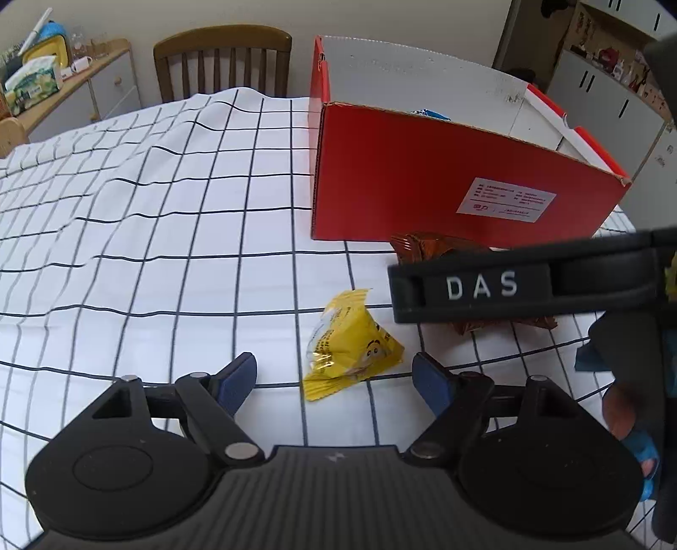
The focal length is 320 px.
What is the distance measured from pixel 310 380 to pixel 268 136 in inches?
10.41

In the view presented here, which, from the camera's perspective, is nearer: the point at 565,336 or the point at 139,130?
the point at 565,336

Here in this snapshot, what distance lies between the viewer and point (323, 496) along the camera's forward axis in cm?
4.7

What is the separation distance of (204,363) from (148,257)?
0.098 meters

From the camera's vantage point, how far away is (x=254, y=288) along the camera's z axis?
0.201 meters

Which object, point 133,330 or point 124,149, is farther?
point 124,149

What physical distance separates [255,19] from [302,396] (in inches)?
40.56

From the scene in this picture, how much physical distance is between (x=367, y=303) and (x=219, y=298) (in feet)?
0.312

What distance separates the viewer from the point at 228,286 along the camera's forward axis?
7.86 inches

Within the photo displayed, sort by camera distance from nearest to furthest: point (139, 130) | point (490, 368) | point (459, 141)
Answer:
point (459, 141), point (490, 368), point (139, 130)

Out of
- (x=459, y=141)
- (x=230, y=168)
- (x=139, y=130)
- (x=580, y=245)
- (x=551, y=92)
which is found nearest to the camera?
(x=580, y=245)

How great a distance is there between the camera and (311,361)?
6.22 inches

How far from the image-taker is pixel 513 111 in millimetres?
331

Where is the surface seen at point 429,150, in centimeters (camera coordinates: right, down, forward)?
(5.4, -7.5, 16.5)

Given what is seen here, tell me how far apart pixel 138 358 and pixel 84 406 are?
50 millimetres

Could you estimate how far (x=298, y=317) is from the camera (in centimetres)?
19.2

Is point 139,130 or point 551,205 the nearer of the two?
point 551,205

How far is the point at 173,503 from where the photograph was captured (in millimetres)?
40

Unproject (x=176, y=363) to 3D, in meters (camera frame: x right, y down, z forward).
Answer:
(-0.092, 0.047, 0.164)

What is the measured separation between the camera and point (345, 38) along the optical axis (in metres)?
0.263

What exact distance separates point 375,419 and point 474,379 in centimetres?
8.1

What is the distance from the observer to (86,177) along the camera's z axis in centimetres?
25.4

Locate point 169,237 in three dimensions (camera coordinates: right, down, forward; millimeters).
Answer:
(-127, -34, 218)
